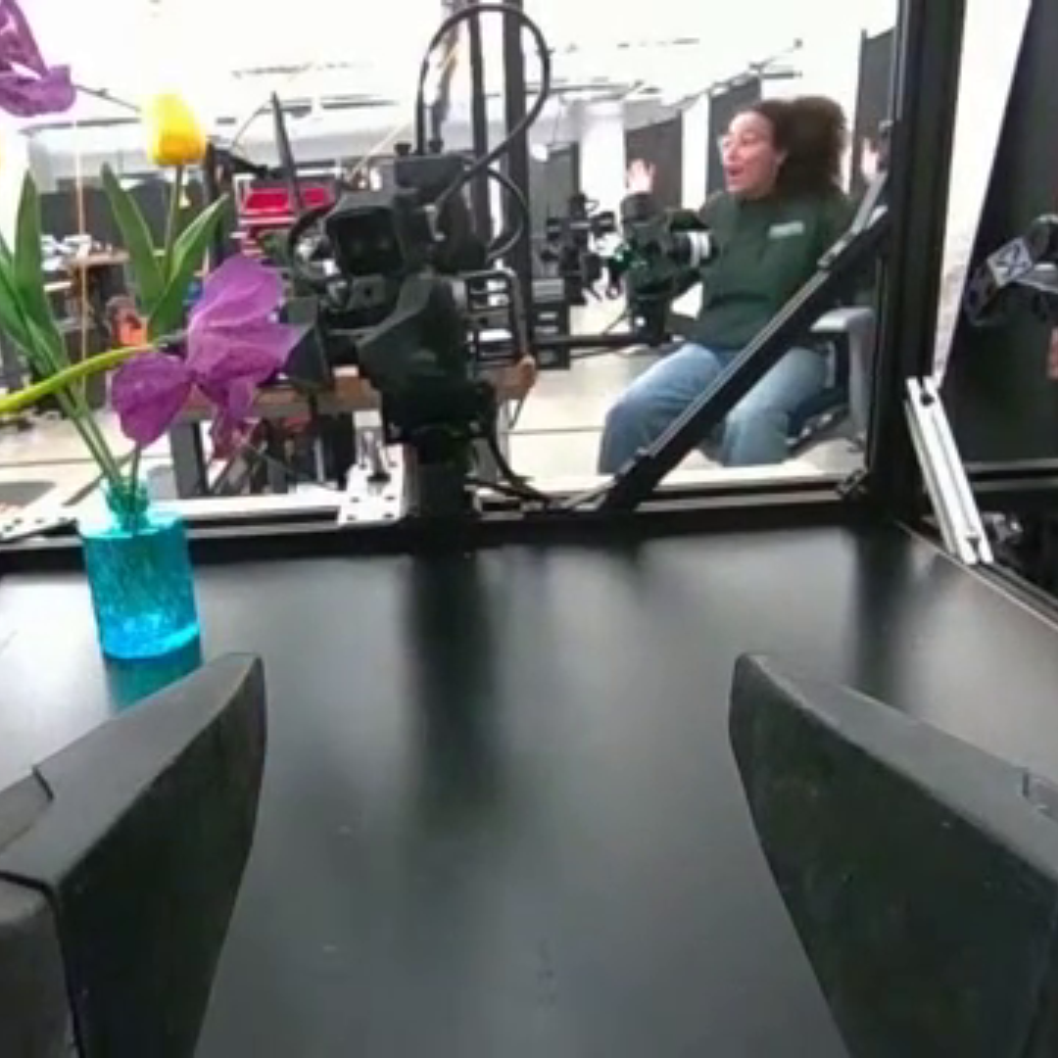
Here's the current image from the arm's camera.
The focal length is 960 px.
Q: How long is the blue vase in reality? Tell me briefly.
A: 114 mm or so.
Q: width check, the blue vase vs 140 mm: is it wider
Write 1 for yes and 0 for no.
A: 0
Q: Looking at this photo, what's the depth of the blue vase? Tell me briefly.
A: 586 mm or so.
